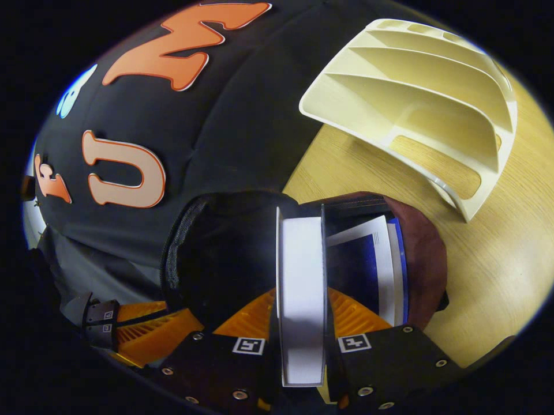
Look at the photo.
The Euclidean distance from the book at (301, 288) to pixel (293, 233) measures five centimetres.
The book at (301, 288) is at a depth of twelve centimetres.
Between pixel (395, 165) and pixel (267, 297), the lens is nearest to pixel (267, 297).
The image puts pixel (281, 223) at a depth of fifteen centimetres.
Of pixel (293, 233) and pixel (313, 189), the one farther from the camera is pixel (313, 189).
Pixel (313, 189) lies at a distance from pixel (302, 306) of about thirty-eight centimetres.
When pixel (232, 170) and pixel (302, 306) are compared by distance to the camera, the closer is pixel (302, 306).
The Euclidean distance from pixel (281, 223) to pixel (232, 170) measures thirty-five centimetres.
